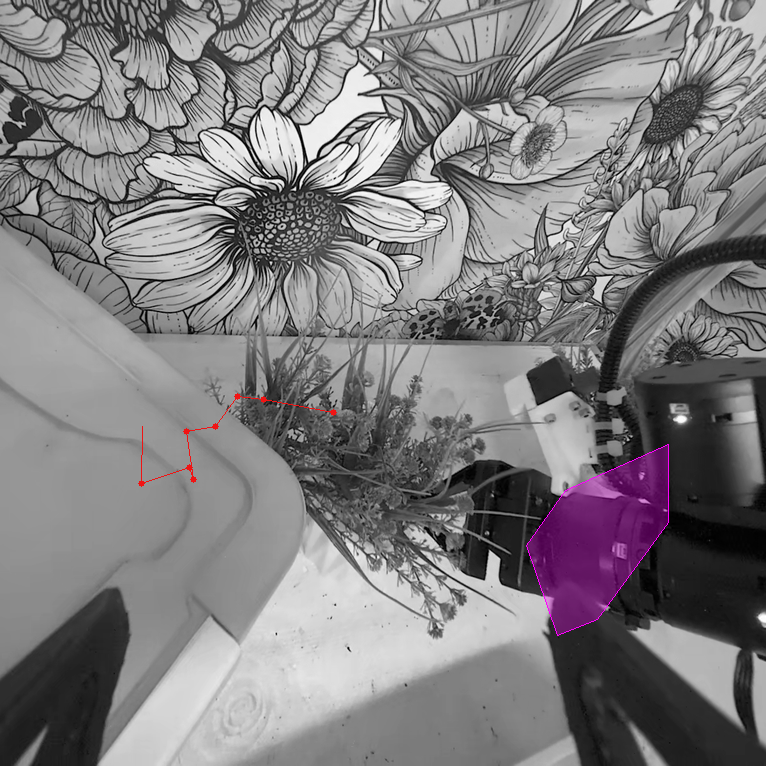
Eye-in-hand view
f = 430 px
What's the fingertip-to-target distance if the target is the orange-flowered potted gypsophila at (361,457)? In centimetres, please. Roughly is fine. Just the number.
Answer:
17
